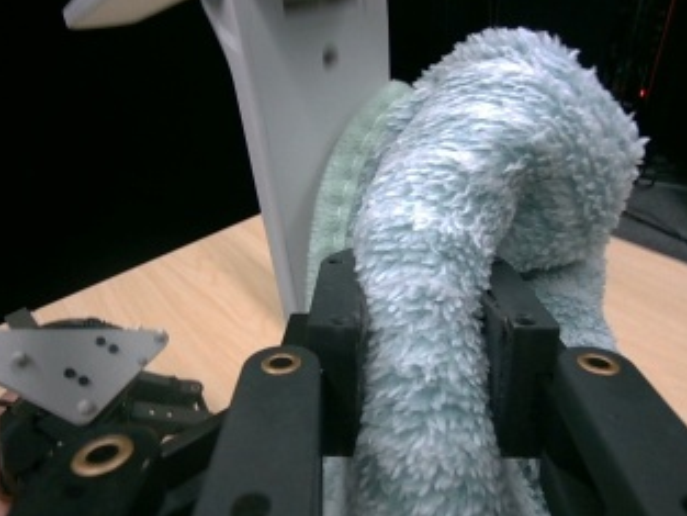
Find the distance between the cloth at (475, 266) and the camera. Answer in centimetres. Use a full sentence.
The camera is separated from the cloth at (475, 266) by 8.4 centimetres.

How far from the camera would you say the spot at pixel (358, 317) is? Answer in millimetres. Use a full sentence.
The z-distance from the camera to the spot at pixel (358, 317) is 75 millimetres.

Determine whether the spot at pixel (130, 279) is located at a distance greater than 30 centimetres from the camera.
Yes

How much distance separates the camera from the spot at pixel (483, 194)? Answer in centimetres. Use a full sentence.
The spot at pixel (483, 194) has a depth from the camera of 8.5 centimetres.

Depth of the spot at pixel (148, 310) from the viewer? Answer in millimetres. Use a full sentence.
The spot at pixel (148, 310) lies at roughly 484 millimetres from the camera.

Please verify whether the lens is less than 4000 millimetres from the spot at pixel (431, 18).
Yes

